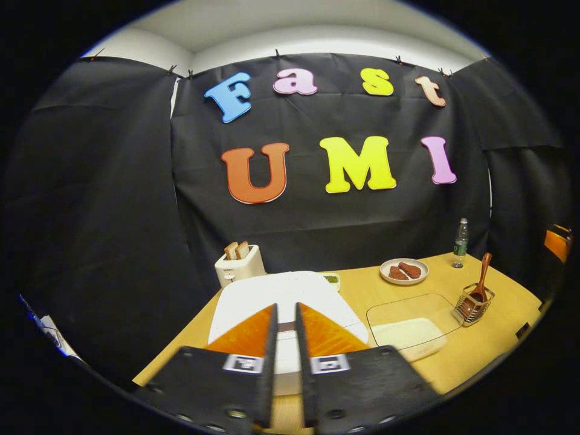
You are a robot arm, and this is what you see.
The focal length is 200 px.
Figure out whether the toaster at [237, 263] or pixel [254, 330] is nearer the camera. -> It's pixel [254, 330].
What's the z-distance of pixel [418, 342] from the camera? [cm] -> About 25.5 cm from the camera.
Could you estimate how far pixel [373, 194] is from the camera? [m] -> Pixel [373, 194] sits about 0.773 m away.
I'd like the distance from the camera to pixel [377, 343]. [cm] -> Pixel [377, 343] sits about 29.6 cm away.
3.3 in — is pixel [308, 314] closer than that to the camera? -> no
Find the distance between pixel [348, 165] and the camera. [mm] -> Looks like 770 mm.
